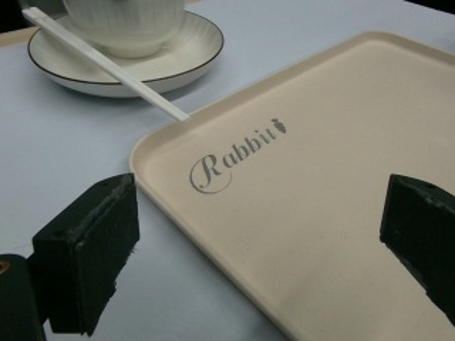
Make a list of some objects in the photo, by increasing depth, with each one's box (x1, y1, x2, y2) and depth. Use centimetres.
- white cup: [63, 0, 185, 58]; 27.1 cm
- white plastic stick: [23, 7, 189, 121]; 28.7 cm
- white saucer: [28, 11, 225, 98]; 33.6 cm

